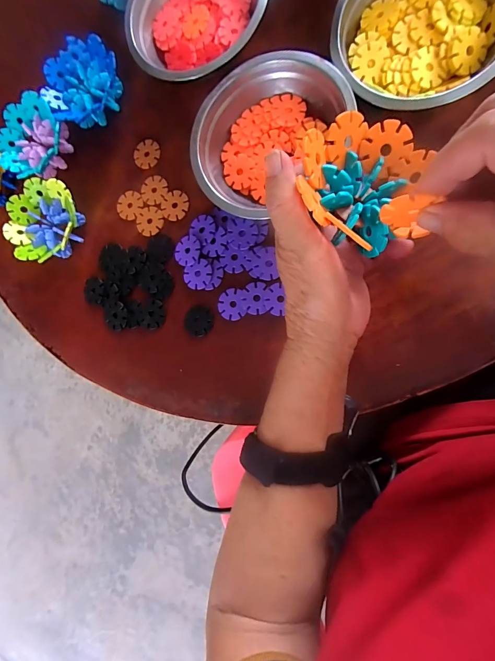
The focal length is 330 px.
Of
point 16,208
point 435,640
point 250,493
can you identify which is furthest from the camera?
point 16,208

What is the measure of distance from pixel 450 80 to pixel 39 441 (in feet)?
4.107

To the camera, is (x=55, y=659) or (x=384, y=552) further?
(x=55, y=659)

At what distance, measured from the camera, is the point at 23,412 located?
1.047m

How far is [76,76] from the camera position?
36.6 cm

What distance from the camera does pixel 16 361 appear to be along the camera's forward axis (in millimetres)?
1047

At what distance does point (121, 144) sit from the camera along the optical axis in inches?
14.82

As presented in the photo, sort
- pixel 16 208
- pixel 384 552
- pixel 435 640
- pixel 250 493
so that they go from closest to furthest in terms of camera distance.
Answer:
pixel 435 640
pixel 384 552
pixel 250 493
pixel 16 208

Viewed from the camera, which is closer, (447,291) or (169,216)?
(447,291)

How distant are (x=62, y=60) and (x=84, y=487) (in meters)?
1.024

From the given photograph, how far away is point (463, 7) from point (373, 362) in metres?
0.298

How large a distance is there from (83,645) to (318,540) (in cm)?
115.9

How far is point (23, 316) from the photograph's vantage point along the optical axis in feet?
1.336

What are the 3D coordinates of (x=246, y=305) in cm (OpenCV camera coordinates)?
(-0.1, -2.5, 33.2)

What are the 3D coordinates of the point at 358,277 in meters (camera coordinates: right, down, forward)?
(0.080, -0.038, 0.239)

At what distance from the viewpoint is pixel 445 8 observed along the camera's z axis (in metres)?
0.273

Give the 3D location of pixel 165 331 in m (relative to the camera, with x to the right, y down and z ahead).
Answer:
(-0.088, 0.001, 0.356)

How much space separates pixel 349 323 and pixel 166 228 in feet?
0.789

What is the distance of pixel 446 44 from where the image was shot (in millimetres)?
272

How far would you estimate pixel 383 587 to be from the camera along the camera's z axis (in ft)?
0.553

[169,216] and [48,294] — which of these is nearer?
[169,216]

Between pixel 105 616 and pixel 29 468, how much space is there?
47.9 centimetres

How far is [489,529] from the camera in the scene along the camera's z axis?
17.0 centimetres
